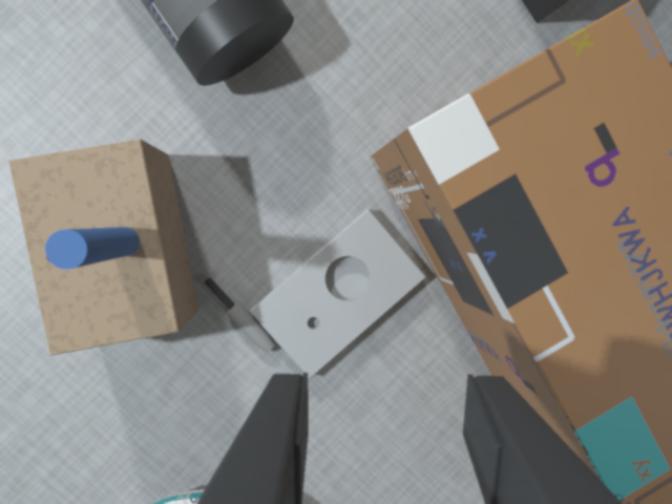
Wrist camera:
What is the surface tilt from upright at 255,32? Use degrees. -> 0
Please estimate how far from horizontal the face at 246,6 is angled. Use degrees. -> 17
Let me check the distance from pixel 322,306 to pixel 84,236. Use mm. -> 131
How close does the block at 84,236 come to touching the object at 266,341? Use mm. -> 6
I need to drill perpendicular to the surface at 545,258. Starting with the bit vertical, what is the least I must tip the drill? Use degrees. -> 0
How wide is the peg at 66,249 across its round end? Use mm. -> 11
